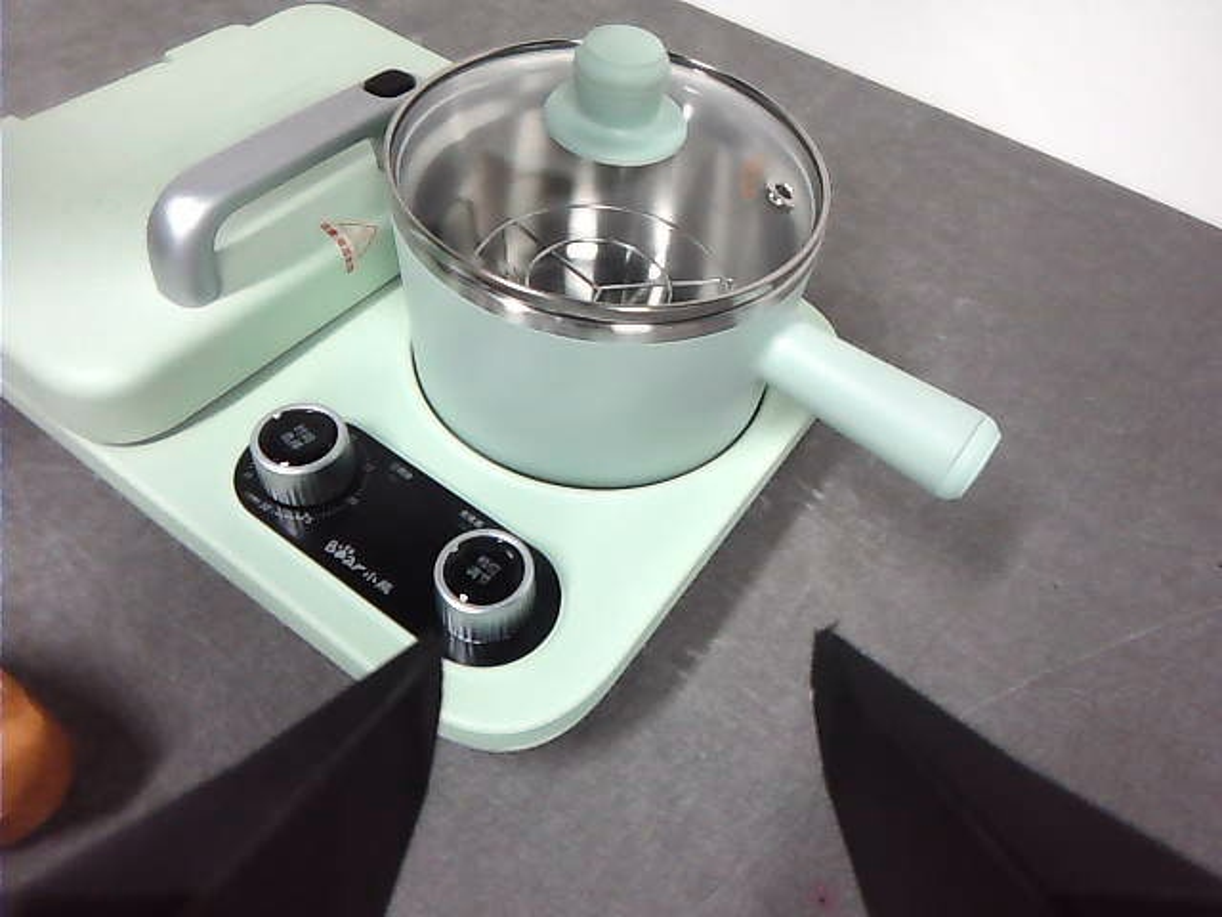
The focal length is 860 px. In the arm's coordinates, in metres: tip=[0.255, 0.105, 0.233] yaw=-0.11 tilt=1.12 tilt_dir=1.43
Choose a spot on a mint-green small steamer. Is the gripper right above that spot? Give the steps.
Mint-green small steamer: pixel (573, 383)
Spot straight below the gripper: below the image
Gap right in the image: about -0.014 m
Gap up in the image: about 0.151 m
Image right, in the arm's axes = (cos(yaw), sin(yaw)) = (cos(-0.11), sin(-0.11)) = (0.994, -0.110)
Image up, in the arm's axes = (-sin(yaw), cos(yaw)) = (0.110, 0.994)
Move = gap right * image right + gap up * image up = -0.014 * (0.994, -0.110) + 0.151 * (0.110, 0.994) = (0.003, 0.152) m
New position = tip + move = (0.255, 0.105) + (0.003, 0.152) = (0.258, 0.257) m
Distance to move = sqrt(0.003^2 + 0.152^2) = 0.152 m
Lined up (within 0.02 m)? 0.152 >= 0.02, so no
